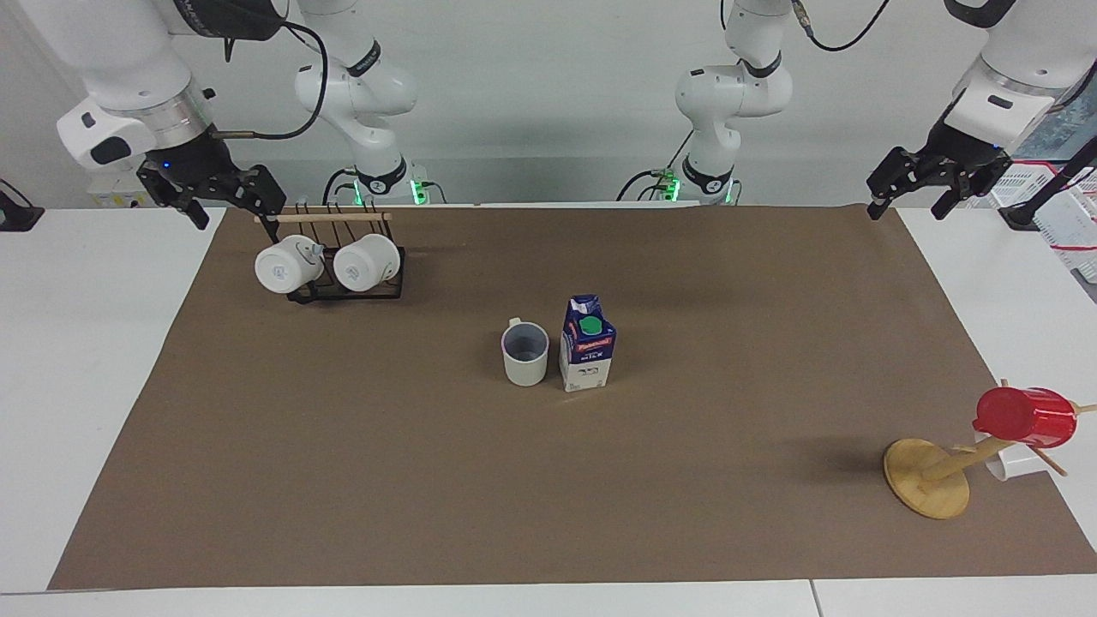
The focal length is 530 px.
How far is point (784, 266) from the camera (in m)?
1.146
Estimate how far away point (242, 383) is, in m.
0.965
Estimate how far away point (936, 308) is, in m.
1.097
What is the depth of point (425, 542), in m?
0.812
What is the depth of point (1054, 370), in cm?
102.1
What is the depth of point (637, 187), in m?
1.456
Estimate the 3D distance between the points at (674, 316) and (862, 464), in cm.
41.4
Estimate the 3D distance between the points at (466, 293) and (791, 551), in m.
0.739
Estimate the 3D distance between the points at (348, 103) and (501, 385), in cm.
67.0
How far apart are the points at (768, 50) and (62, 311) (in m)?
1.492
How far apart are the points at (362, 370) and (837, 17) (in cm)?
162.4
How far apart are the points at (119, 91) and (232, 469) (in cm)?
62.7
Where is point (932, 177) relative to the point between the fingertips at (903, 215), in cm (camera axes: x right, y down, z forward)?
-2.0, -3.1, -7.9
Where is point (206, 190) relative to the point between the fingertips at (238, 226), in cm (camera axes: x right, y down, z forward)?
1.3, -2.8, -8.4
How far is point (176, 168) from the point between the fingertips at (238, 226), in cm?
14.4
